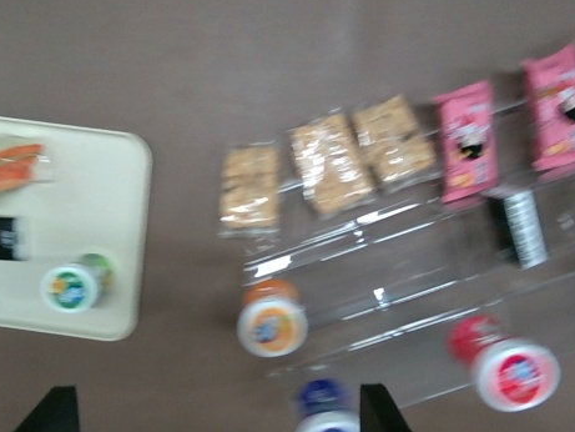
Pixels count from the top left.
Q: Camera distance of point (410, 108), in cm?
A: That's 59.3 cm.
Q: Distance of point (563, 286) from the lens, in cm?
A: Point (563, 286) sits about 62.4 cm away.
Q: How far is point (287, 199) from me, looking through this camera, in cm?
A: I'd estimate 59.8 cm.
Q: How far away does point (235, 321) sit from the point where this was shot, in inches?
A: I'd estimate 24.2 in.
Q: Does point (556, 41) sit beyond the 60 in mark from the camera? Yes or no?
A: no
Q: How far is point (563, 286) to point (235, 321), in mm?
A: Close to 416 mm.
